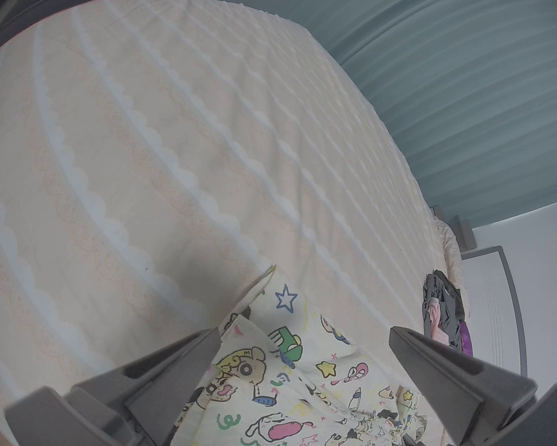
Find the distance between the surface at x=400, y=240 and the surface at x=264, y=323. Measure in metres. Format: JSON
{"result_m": 0.457}

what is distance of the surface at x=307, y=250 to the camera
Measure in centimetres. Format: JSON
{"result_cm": 22.8}

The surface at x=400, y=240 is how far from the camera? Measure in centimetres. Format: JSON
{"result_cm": 44.6}

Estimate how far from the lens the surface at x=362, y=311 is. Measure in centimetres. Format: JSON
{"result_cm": 25.3}

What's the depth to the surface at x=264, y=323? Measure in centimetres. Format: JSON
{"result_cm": 15.1}

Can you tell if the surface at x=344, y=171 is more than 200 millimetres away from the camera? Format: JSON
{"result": true}

